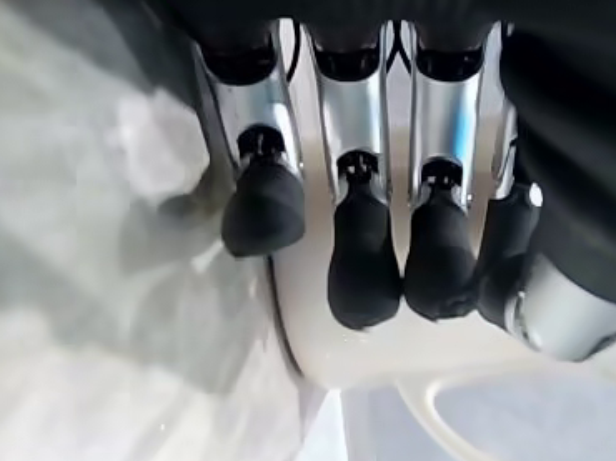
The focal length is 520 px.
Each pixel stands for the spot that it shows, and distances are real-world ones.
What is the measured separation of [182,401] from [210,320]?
1.9 centimetres

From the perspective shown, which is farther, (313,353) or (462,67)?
(313,353)

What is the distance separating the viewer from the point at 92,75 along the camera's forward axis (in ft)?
0.290

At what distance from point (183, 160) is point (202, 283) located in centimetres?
2.7

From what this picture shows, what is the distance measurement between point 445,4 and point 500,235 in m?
0.067

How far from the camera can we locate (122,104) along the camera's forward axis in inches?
3.77

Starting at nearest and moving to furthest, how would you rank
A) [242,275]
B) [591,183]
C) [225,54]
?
[591,183], [225,54], [242,275]

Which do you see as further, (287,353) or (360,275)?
(287,353)

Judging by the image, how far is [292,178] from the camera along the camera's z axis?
126mm

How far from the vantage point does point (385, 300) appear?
0.129 metres

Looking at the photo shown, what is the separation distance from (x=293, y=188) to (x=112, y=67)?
4.6 cm

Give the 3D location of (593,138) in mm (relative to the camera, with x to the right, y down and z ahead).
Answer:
(33, -11, 56)

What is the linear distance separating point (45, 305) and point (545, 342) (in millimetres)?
88

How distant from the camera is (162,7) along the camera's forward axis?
11.0 centimetres

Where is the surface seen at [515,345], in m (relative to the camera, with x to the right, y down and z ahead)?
(0.066, 0.038, 0.158)

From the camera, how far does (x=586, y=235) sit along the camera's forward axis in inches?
2.64

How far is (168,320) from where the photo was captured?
0.108 metres

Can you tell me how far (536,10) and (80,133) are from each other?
6.7cm

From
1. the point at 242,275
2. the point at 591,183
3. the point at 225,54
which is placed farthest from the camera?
the point at 242,275

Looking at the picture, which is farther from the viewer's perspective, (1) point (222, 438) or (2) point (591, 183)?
(1) point (222, 438)

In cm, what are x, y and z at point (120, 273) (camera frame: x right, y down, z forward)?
(-3.0, 0.7, 9.3)

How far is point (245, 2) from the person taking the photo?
0.079 m

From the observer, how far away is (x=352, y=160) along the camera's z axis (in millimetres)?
146
